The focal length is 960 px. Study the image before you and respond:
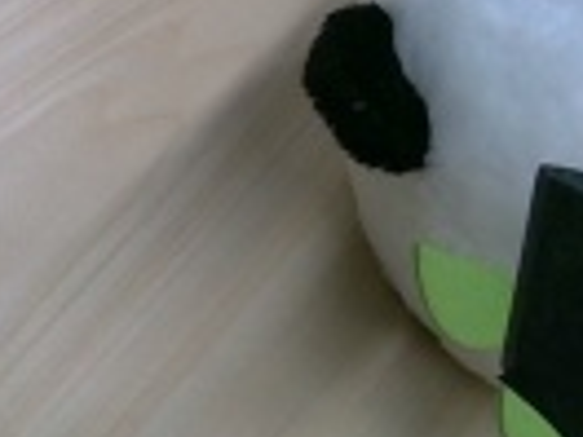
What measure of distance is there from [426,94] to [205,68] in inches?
3.80

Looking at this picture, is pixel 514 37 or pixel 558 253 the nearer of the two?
pixel 558 253

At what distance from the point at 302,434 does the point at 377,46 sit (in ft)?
0.298

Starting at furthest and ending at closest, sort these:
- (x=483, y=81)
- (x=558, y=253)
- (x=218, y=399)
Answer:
1. (x=218, y=399)
2. (x=483, y=81)
3. (x=558, y=253)

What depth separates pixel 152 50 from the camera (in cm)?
28.4

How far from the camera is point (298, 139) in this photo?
0.934ft

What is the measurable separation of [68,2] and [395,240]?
128 mm

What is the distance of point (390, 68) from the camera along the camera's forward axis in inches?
8.30

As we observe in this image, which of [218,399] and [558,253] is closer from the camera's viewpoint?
[558,253]

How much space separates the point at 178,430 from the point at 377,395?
0.171 ft

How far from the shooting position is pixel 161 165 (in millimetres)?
262

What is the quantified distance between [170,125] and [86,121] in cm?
2.4

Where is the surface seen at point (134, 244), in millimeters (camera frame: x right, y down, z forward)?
(-40, 7, 246)

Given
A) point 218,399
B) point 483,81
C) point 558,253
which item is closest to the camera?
point 558,253

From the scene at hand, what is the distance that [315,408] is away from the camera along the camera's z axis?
0.240 metres

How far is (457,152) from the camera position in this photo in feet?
0.672

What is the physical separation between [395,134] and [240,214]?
6.9 cm

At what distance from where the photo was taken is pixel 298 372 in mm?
243

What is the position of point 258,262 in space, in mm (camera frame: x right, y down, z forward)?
(-9, 11, 256)

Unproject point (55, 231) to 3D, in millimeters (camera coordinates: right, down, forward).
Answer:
(-60, 4, 239)

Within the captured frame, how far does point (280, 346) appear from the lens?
0.804ft

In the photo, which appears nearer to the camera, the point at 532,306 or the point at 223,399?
the point at 532,306

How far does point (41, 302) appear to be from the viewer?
0.746ft
